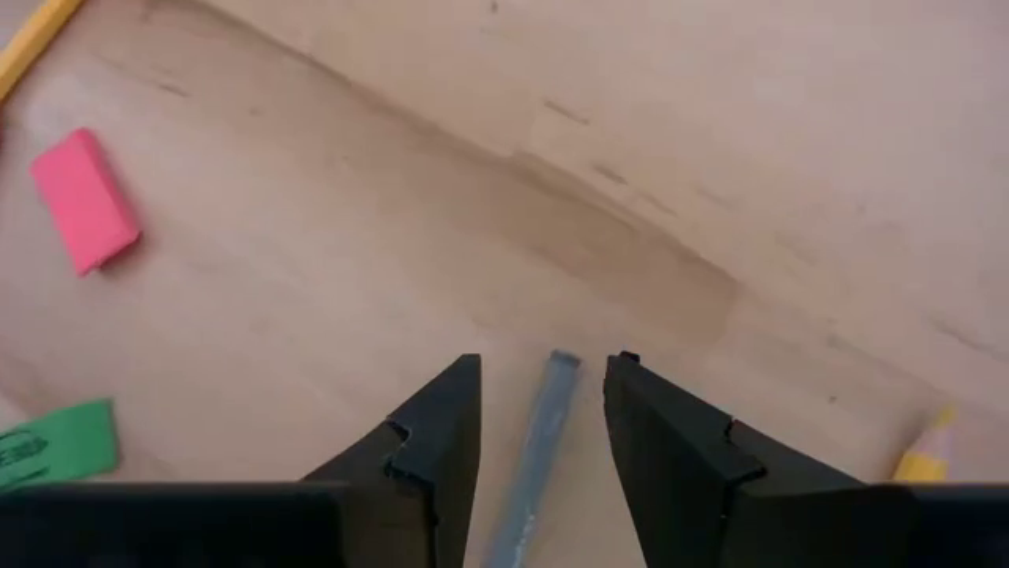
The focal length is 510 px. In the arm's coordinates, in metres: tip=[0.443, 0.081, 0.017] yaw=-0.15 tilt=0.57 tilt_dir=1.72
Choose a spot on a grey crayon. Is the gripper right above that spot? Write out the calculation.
Grey crayon: pixel (538, 450)
Where the gripper would land: (557, 376)
Error right in the picture: about -0.005 m
Error up in the picture: about -0.019 m
Picture right, in the arm's axes = (cos(yaw), sin(yaw)) = (cos(-0.15), sin(-0.15)) = (0.989, -0.149)
Picture up, in the arm's axes = (-sin(yaw), cos(yaw)) = (0.149, 0.989)
Move = error right * picture right + error up * picture up = -0.005 * (0.989, -0.149) + (-0.019) * (0.149, 0.989) = (-0.008, -0.018) m
Target = tip + move = (0.443, 0.081) + (-0.008, -0.018) = (0.435, 0.063) m
Length of the move = sqrt((-0.008)^2 + (-0.018)^2) = 0.01970 m
Lined up (within 0.02 m)? 0.01970 < 0.02, so yes
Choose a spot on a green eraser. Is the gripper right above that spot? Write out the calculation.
Green eraser: pixel (51, 445)
Where the gripper would land: (557, 376)
Error right in the picture: about -0.145 m
Error up in the picture: about -0.020 m
Picture right, in the arm's axes = (cos(yaw), sin(yaw)) = (cos(-0.15), sin(-0.15)) = (0.989, -0.149)
Picture up, in the arm's axes = (-sin(yaw), cos(yaw)) = (0.149, 0.989)
Move = error right * picture right + error up * picture up = -0.145 * (0.989, -0.149) + (-0.020) * (0.149, 0.989) = (-0.146, 0.002) m
Target = tip + move = (0.443, 0.081) + (-0.146, 0.002) = (0.297, 0.083) m
Length of the move = sqrt((-0.146)^2 + 0.002^2) = 0.146 m
Lined up (within 0.02 m)? 0.146 >= 0.02, so no
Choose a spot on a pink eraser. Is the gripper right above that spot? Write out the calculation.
Pink eraser: pixel (84, 199)
Where the gripper would land: (557, 376)
Error right in the picture: about -0.146 m
Error up in the picture: about 0.054 m
Picture right, in the arm's axes = (cos(yaw), sin(yaw)) = (cos(-0.15), sin(-0.15)) = (0.989, -0.149)
Picture up, in the arm's axes = (-sin(yaw), cos(yaw)) = (0.149, 0.989)
Move = error right * picture right + error up * picture up = -0.146 * (0.989, -0.149) + 0.054 * (0.149, 0.989) = (-0.136, 0.075) m
Target = tip + move = (0.443, 0.081) + (-0.136, 0.075) = (0.307, 0.156) m
Length of the move = sqrt((-0.136)^2 + 0.075^2) = 0.155 m
Lined up (within 0.02 m)? 0.155 >= 0.02, so no
